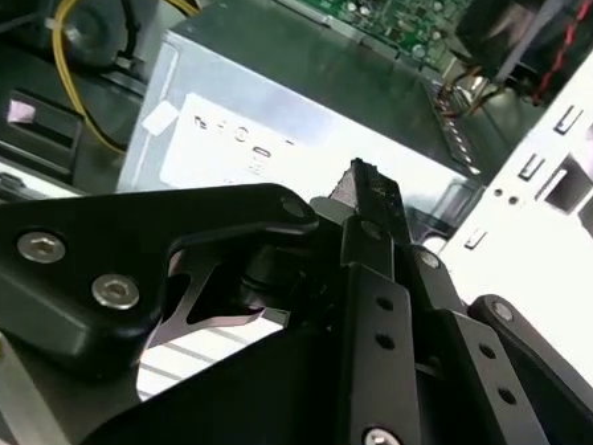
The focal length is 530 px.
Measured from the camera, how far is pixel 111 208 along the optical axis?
0.093 meters

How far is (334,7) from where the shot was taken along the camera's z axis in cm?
32.3

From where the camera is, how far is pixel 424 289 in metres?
0.114

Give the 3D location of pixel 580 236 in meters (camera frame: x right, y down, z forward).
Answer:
(0.225, 0.011, 0.402)

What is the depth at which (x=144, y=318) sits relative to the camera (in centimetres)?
7.6

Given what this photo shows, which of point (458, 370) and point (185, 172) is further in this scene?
point (185, 172)

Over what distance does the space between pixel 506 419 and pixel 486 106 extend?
0.232 m

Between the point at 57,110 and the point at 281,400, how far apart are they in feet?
0.643

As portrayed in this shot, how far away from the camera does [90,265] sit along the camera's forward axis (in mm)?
80

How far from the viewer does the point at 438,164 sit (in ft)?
0.711

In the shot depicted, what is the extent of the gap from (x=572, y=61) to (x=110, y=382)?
0.184m

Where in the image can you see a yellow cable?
[60, 35]

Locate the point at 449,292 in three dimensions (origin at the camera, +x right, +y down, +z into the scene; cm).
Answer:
(3.5, 1.6, 11.8)

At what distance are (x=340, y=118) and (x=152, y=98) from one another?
0.076 m

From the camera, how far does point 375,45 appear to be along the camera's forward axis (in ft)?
1.117

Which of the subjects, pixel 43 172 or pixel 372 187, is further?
pixel 43 172

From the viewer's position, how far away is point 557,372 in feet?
0.335

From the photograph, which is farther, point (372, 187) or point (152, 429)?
point (372, 187)
